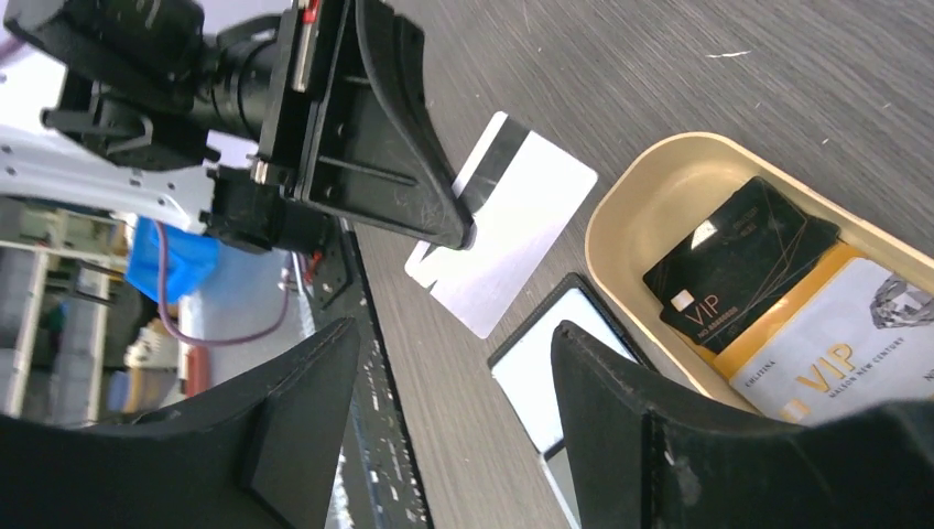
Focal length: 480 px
Picture the gripper moving 200 mm forward the way it points: would its fingertips end up past the pale grey-white credit card at (523, 184)?
Yes.

Which way, left or right, should the dark card at (753, 248) be dragged across the image to reach the pale grey-white credit card at (523, 184)?
left

which way does the pale grey-white credit card at (523, 184) need to move to get to the tan tray at (685, 175)? left or right?
right

Which way, closer to the camera or farther from it, must the tan tray at (685, 175) be carried to arrive at the pale grey-white credit card at (523, 184)?
closer

